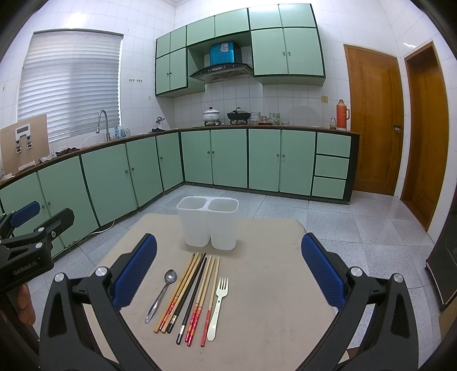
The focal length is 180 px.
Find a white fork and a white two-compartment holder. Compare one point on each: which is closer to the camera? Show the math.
White fork: pixel (222, 287), depth ≈ 32.8 cm
White two-compartment holder: pixel (207, 218), depth ≈ 42.0 cm
Compare the depths: 32.8 < 42.0
Closer: white fork
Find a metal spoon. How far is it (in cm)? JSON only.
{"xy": [170, 276], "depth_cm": 35.0}
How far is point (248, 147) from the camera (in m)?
1.880
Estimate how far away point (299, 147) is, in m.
1.644
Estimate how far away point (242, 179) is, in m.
2.047
